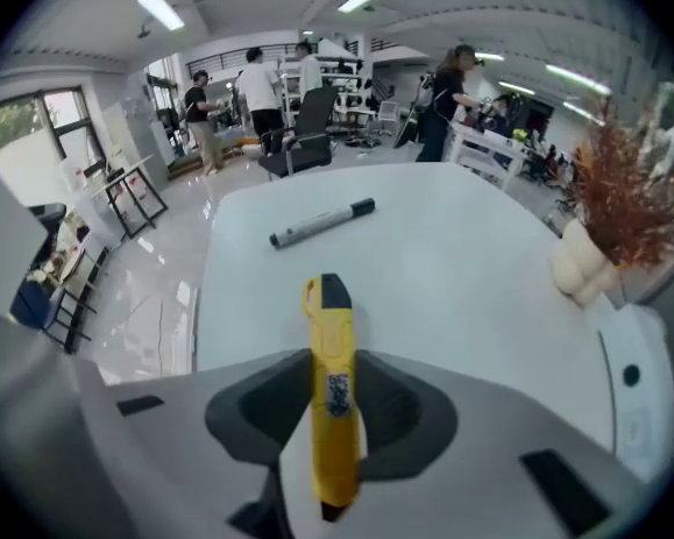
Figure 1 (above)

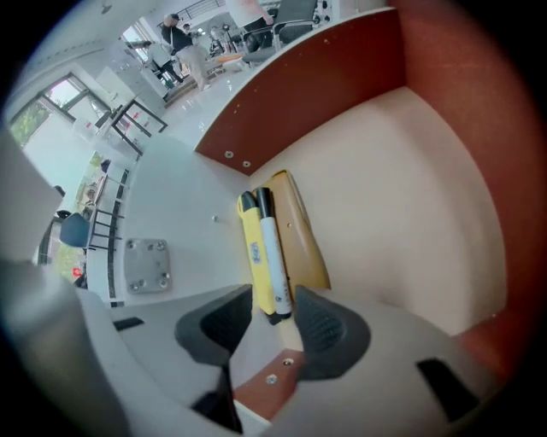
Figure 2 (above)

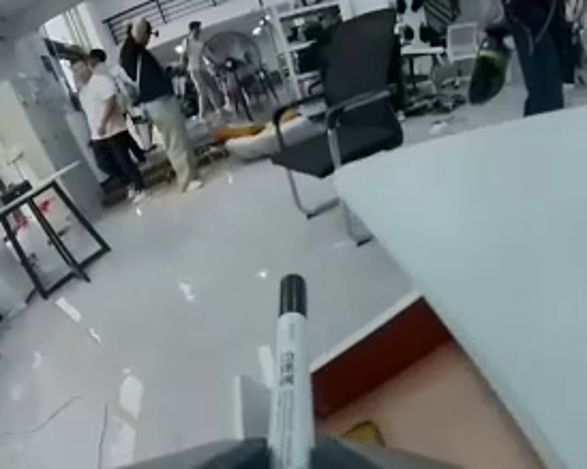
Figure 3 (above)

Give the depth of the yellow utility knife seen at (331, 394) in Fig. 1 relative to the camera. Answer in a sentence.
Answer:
The yellow utility knife seen at (331, 394) in Fig. 1 sits about 9.7 cm away.
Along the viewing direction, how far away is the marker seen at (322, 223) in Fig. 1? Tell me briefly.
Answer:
20.1 cm or so.
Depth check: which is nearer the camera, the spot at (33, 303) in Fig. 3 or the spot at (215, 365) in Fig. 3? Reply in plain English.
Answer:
The spot at (215, 365) in Fig. 3, by the look of it.
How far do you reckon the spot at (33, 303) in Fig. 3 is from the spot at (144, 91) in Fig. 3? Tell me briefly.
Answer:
About 207.3 cm apart.
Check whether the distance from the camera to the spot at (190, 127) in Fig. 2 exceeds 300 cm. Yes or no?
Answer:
No
